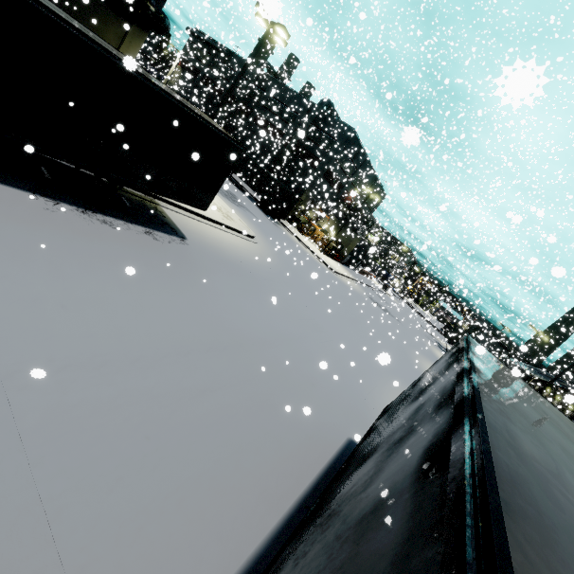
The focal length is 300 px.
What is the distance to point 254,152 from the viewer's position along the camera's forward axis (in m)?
47.1

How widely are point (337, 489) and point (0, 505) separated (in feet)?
11.9

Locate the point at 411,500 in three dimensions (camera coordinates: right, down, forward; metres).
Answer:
(0.71, 1.21, 1.72)

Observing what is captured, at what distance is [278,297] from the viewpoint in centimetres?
1428

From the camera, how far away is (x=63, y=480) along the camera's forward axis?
11.8 feet

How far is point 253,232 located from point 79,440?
17.9m

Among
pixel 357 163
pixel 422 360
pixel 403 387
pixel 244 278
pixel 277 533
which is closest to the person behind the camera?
pixel 277 533

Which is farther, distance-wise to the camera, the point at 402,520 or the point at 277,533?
the point at 277,533

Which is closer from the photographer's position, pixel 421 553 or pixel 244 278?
pixel 421 553

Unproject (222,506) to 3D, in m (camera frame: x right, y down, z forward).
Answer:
(-0.97, 3.29, 4.58)

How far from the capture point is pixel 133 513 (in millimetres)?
3772

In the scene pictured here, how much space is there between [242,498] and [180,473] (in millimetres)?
1113

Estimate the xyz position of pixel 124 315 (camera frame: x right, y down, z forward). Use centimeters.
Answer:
(-341, 61, 643)

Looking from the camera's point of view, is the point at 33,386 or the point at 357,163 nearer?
the point at 33,386

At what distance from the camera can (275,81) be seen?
4624cm

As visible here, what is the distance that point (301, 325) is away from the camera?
13.4 metres

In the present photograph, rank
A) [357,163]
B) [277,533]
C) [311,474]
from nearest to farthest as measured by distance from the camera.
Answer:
[277,533] < [311,474] < [357,163]

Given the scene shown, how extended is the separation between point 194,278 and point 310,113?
41685mm

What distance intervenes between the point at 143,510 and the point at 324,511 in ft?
7.58

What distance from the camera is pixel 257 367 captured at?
27.0 ft

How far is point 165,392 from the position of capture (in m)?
5.55

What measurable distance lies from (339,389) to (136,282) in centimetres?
737

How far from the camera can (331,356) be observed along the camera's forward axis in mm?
12768
